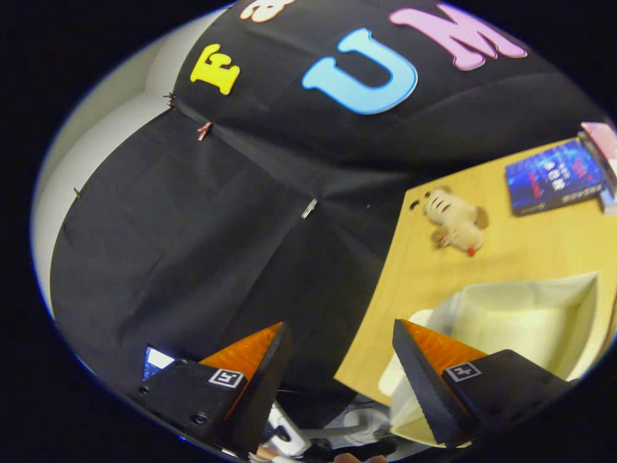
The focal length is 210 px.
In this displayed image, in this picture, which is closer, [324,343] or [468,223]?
[468,223]

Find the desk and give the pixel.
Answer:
[542,251]

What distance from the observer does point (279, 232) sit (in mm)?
910

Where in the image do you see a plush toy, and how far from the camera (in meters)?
(455, 221), 0.406 meters

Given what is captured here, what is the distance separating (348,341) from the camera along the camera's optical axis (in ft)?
2.677

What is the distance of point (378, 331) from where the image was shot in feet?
1.561

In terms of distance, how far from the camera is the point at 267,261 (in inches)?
33.26

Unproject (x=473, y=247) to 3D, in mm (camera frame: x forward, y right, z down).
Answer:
(365, 364, 37)

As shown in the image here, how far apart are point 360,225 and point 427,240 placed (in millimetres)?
499

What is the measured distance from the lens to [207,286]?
2.353ft

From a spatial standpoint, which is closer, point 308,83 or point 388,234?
point 308,83

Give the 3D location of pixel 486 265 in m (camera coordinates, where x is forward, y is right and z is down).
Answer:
(0.321, 0.370, 0.081)

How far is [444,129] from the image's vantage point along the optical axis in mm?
500

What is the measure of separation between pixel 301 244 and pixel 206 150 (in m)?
0.707

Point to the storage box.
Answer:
(522, 321)

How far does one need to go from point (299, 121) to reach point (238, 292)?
79.6cm

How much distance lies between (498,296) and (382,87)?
26.86 inches

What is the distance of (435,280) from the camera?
1.399 ft

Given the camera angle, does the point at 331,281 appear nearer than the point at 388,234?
Yes

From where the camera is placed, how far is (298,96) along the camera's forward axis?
0.624 m
